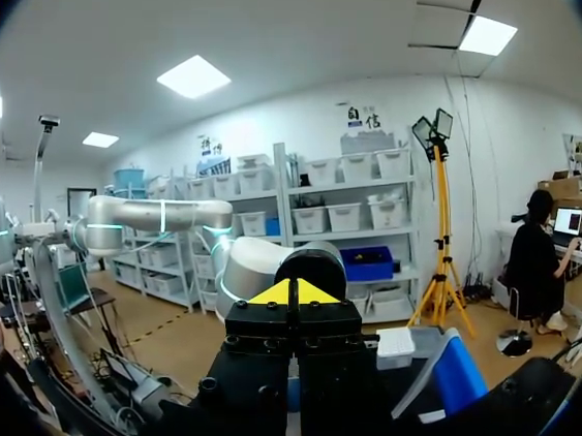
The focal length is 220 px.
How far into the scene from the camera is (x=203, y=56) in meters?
1.47

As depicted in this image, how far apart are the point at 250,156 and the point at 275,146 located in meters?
0.31

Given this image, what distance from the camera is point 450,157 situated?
184.2cm

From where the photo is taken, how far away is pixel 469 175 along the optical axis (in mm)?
1772

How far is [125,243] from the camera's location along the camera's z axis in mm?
3071

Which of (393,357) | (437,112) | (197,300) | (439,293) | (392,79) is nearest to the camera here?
(393,357)

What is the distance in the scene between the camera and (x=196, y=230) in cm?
67.4

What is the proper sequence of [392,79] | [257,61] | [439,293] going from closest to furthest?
[439,293]
[257,61]
[392,79]

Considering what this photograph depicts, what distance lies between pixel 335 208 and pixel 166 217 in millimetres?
1411

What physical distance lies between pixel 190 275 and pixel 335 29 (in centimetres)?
320.4

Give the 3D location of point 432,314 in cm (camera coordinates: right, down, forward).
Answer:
(137.3, 98.1, 166.0)

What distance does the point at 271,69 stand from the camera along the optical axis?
1.88 m

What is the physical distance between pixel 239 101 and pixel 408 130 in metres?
2.09

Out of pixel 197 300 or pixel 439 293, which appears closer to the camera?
pixel 439 293

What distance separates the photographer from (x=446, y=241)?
4.986ft

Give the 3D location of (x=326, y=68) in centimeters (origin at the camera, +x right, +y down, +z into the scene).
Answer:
(37.2, -158.2, 190.9)

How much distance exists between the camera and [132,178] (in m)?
2.81

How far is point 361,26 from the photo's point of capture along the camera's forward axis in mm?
1209

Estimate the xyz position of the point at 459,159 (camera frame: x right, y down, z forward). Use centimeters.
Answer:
(184.9, -60.2, 180.4)

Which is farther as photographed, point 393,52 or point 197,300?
point 197,300

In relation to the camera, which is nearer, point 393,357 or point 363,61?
point 393,357

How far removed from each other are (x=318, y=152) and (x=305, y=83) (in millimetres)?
871

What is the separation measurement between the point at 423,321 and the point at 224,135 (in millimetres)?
3163
